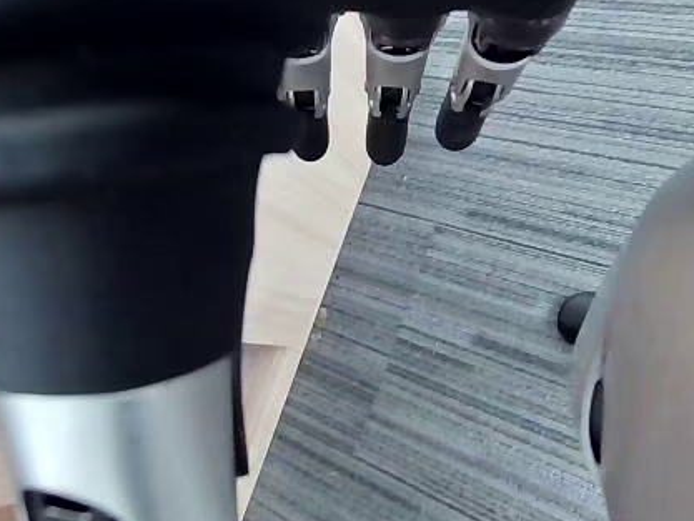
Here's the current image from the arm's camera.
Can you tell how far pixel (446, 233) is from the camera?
645 mm.

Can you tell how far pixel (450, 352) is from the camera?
616 mm.

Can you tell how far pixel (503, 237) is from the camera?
619 mm.

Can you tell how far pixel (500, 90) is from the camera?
153 mm.

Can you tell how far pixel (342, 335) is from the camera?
671 mm.

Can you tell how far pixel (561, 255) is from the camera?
592 mm.

